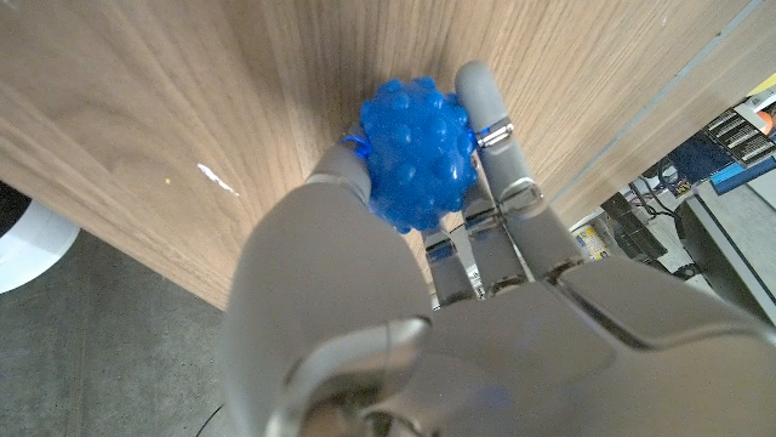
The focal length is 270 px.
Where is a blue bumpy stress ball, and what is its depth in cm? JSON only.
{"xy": [414, 117], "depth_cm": 10.3}
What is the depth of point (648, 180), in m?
0.70
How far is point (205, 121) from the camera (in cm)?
11.4
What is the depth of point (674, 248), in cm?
121.5
